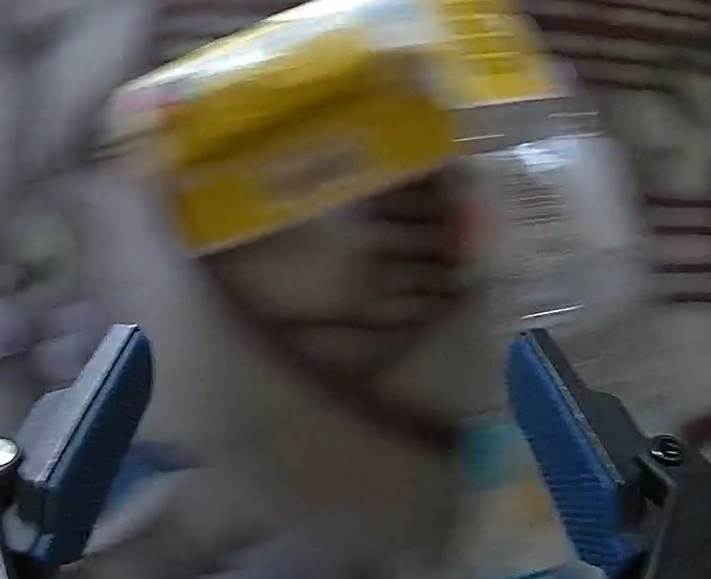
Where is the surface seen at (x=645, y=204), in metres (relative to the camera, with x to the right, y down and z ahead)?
(0.133, -0.034, 0.243)

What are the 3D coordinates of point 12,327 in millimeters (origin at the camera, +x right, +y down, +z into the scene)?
(-149, 23, 228)

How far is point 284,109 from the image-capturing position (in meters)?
0.192

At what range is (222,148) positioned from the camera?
20.1cm

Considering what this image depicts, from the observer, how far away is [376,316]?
23.1 centimetres

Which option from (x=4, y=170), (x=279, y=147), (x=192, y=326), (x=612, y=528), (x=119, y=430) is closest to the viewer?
(x=612, y=528)

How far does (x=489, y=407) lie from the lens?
8.66 inches

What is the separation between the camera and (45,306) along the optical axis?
231mm

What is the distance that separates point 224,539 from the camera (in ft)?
0.672

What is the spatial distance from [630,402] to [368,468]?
0.351 feet

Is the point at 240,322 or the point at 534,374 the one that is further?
the point at 240,322

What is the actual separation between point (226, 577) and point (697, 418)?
196 millimetres

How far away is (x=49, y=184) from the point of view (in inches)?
9.79

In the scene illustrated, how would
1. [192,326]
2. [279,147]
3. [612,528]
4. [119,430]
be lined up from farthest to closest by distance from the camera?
[192,326]
[279,147]
[119,430]
[612,528]

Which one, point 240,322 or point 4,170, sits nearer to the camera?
point 240,322

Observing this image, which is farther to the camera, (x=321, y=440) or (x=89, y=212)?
(x=89, y=212)

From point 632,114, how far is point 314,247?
0.168m

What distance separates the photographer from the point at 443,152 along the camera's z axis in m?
0.205

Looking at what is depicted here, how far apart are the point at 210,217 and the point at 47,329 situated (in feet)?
0.293

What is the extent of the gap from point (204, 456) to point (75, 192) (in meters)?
0.134

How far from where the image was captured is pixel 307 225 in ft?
0.794

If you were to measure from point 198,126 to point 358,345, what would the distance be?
0.102 meters

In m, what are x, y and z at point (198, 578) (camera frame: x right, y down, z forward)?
(-0.057, 0.113, 0.200)
